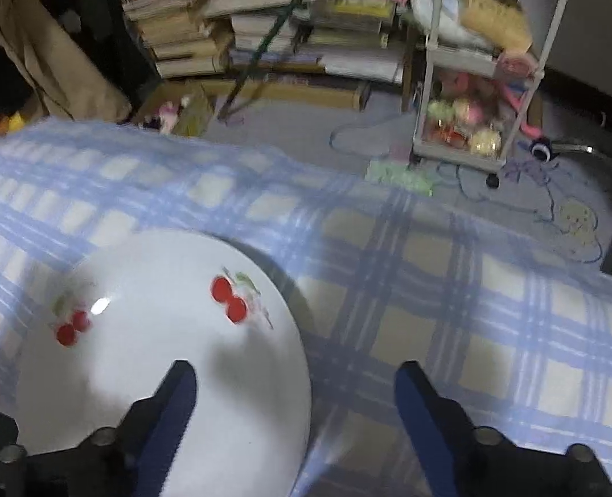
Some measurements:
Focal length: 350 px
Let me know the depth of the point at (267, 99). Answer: 0.87 m
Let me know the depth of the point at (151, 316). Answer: 0.19 m
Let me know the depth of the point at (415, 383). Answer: 0.09 m
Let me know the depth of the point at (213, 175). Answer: 0.25 m
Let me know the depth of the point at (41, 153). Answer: 0.29 m
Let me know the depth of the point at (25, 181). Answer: 0.27 m
